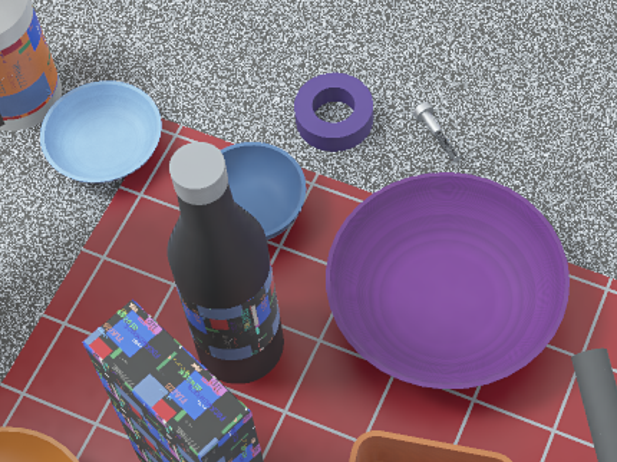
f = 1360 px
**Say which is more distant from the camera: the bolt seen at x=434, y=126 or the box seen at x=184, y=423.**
The bolt

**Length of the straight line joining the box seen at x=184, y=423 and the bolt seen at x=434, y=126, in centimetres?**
About 37.4 centimeters

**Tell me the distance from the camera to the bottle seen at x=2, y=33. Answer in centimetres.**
About 94.1 centimeters

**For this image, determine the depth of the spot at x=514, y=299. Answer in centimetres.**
About 93.4 centimeters

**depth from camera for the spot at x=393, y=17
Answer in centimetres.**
About 106.9 centimeters

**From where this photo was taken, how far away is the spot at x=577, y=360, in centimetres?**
About 78.8 centimeters

